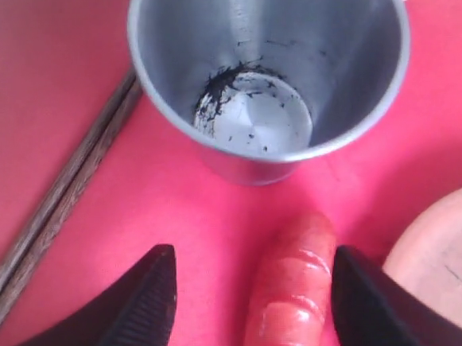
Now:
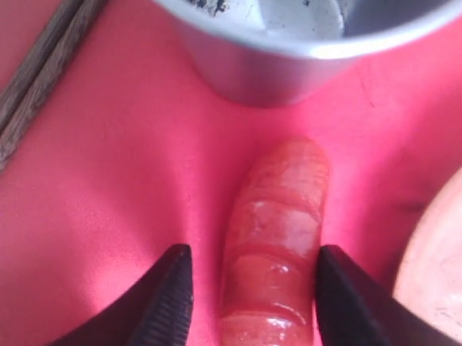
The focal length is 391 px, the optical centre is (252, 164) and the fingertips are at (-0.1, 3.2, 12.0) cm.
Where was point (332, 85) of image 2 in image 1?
[307, 166]
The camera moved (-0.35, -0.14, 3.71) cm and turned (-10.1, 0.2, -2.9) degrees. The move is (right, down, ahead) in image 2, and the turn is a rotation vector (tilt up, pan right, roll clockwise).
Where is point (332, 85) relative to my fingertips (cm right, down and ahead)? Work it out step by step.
Match in image 1: (307, 166)
Lens distortion: small
With the camera's turn undone = (307, 166) rotated by (10.1, -0.2, 2.9) degrees = (308, 99)
Parallax in x = 308 - 332 = -24 px
Pixels from centre = 308 - 252 = 56 px
Depth = (focal length * move right - pixels from centre * move ahead) / parallax = (391 * (-0.35) - 56 * 3.71) / (-24) = (-136.85 - 207.76) / (-24) = -344.61 / (-24) = 14.4 cm
Right of the camera = (x - centre x) * depth / focal length = (332 - 252) * 14.4 / 391 = 2.9 cm
Down from the camera = (y - centre y) * depth / focal length = (85 - 164) * 14.4 / 391 = -2.9 cm
Offset = (right, down, depth) - fingertips = (2.9, -2.9, 14.4) - (-0.1, 3.2, 12.0) = (3.0, -6.1, 2.4) cm
Between the fingers? no
